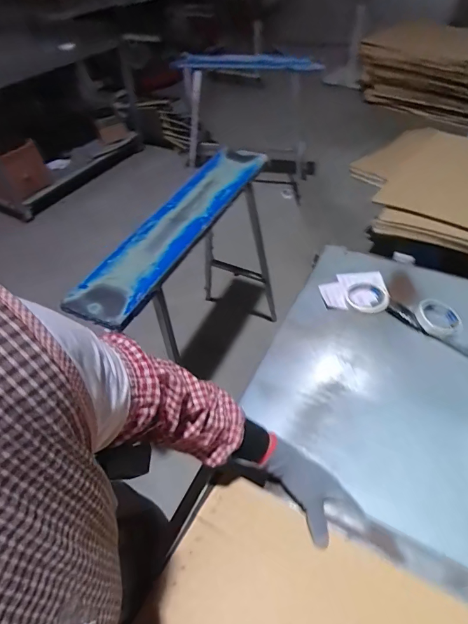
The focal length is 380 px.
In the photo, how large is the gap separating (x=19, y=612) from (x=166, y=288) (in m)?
1.795

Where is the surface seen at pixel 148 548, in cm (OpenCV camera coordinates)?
(-11.8, 32.7, 53.0)

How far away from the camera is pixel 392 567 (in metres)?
0.479

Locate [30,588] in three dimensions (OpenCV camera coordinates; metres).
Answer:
(-0.108, 0.147, 0.205)

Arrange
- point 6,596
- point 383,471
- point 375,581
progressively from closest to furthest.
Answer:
point 6,596 → point 375,581 → point 383,471

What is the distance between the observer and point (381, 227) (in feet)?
6.722

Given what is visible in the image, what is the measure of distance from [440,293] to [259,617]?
0.719 m

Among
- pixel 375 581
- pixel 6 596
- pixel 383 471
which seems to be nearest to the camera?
pixel 6 596

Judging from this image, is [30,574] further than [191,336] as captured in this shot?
No

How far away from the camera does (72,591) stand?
0.768 ft

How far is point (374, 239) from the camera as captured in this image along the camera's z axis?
2.143 m

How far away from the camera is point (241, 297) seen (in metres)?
1.938

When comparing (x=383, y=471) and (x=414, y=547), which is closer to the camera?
(x=414, y=547)

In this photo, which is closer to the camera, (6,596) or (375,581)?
(6,596)

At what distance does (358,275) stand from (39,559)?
0.852 metres

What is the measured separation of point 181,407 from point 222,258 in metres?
1.392

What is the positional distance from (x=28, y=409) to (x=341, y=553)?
465 millimetres

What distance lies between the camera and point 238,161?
1.367 metres

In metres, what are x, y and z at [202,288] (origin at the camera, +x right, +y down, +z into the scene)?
(-0.159, -0.121, 1.939)

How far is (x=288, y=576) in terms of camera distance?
0.474 m

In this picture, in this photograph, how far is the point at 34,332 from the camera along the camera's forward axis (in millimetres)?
190

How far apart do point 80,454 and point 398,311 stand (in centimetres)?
75.0

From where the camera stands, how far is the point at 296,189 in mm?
2778
